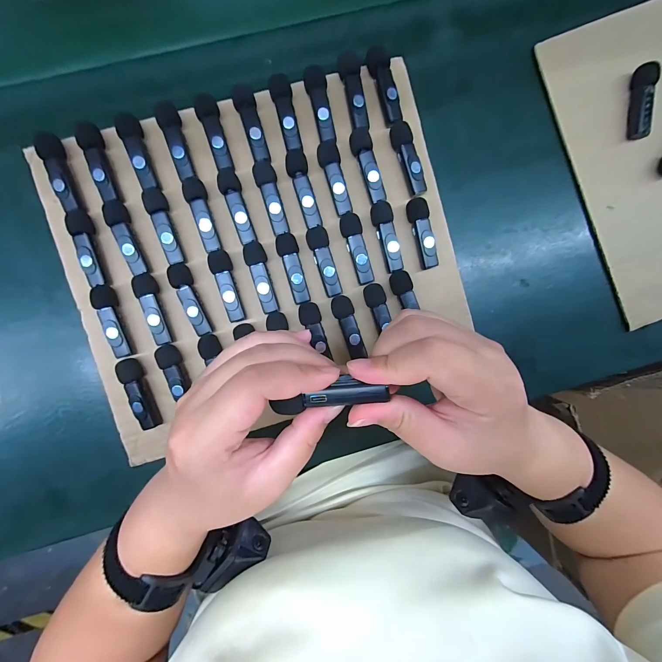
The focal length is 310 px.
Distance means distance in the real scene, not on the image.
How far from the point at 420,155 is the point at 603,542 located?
354 mm

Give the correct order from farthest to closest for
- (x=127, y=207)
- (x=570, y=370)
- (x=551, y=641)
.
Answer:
(x=570, y=370)
(x=127, y=207)
(x=551, y=641)

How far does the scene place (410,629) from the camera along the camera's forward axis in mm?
175

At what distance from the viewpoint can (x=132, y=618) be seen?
23.1cm

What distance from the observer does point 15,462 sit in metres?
0.290

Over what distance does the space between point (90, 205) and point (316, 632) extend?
0.367 m

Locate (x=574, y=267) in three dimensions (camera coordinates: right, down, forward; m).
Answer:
(0.245, -0.063, 0.317)

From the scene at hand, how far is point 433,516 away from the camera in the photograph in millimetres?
281

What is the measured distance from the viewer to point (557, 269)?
317mm

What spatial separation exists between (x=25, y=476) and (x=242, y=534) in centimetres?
22.4

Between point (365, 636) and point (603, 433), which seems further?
point (603, 433)

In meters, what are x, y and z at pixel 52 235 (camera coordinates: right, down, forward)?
(-0.249, -0.086, 0.281)

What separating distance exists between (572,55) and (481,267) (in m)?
0.216

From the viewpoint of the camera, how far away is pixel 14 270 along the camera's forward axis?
0.921 ft

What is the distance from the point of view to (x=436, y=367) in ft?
0.462

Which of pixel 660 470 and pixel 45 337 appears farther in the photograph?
pixel 660 470

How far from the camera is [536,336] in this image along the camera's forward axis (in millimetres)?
319

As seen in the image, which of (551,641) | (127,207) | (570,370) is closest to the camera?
(551,641)

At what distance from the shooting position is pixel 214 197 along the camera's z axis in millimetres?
286

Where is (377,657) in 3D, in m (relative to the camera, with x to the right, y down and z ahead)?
(0.025, 0.174, 0.167)

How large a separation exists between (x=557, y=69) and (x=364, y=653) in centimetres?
48.7

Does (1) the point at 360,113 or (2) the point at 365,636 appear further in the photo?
(1) the point at 360,113

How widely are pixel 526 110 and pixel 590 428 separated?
525 millimetres
